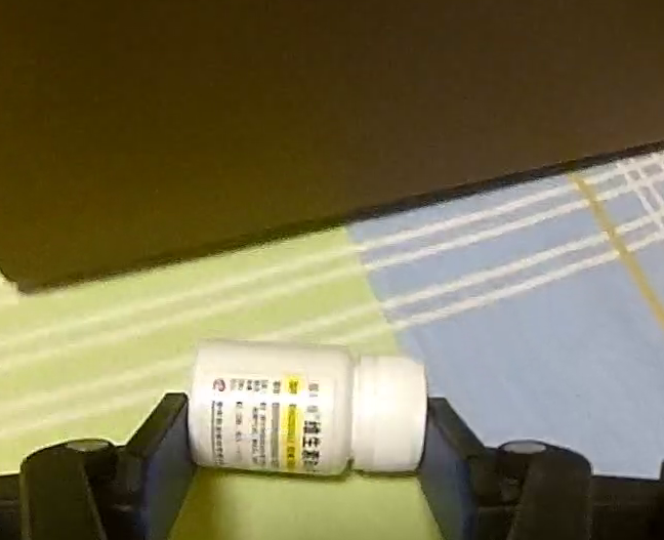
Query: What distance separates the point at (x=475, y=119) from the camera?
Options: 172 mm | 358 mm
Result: 172 mm
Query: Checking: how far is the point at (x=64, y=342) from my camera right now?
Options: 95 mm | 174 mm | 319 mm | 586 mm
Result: 174 mm
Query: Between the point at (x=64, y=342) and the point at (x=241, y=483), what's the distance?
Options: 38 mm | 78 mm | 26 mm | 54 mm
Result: 54 mm
